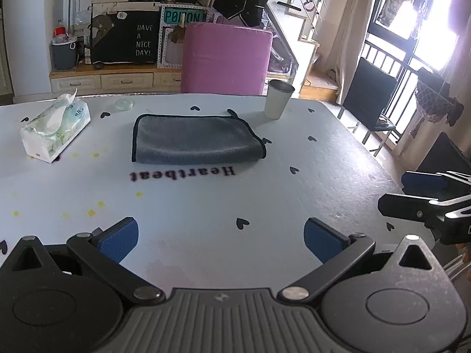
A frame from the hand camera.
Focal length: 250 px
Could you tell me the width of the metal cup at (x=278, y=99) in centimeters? 6.7
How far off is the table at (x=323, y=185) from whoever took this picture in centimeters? 56.7
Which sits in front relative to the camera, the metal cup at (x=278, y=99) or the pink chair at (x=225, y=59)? metal cup
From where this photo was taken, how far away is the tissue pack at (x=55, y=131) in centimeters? 45.3
